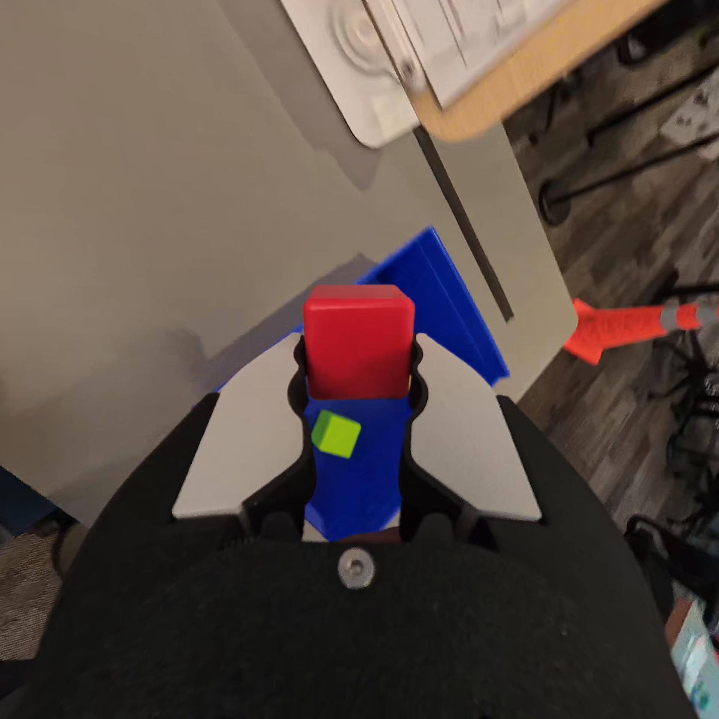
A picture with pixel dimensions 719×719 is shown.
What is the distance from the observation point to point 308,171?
1.174ft

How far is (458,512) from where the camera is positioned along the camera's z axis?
2.50 inches

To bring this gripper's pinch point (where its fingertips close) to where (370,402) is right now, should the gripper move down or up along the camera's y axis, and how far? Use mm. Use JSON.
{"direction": "down", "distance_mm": 68}

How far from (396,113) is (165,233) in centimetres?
33.2

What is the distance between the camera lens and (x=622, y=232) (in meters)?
1.980

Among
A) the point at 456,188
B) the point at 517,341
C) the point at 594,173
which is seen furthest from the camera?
the point at 594,173

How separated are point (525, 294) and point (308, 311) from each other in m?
0.546

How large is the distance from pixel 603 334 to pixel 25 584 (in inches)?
95.59

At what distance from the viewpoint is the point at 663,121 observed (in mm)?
2106

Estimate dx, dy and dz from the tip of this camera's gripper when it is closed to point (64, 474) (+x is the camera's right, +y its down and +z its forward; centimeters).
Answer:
(-26.7, 11.4, 13.0)

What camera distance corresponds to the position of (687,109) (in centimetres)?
144.8

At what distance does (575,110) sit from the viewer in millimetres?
1689

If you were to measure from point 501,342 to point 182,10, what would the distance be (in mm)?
568

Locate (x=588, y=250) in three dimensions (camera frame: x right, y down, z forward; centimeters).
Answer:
(137.9, -65.6, 182.0)

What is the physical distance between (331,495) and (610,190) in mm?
2524

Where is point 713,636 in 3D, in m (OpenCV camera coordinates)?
(1.541, 1.204, 1.313)

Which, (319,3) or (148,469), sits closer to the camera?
(148,469)

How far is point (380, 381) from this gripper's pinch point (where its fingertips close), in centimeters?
3.1

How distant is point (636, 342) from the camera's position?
6.990 ft

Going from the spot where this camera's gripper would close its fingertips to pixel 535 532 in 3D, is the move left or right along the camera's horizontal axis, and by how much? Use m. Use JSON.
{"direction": "right", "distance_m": 0.035}

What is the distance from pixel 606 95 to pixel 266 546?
2827 mm

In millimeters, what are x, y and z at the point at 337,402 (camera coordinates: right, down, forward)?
(-29, 56, 387)

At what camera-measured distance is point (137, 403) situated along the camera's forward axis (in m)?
0.296

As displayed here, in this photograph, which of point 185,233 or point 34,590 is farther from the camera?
point 34,590

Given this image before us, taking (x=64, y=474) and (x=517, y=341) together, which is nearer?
(x=64, y=474)

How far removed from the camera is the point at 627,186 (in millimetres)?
1971

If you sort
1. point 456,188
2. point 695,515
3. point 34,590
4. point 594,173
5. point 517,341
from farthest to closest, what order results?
point 695,515
point 594,173
point 34,590
point 517,341
point 456,188
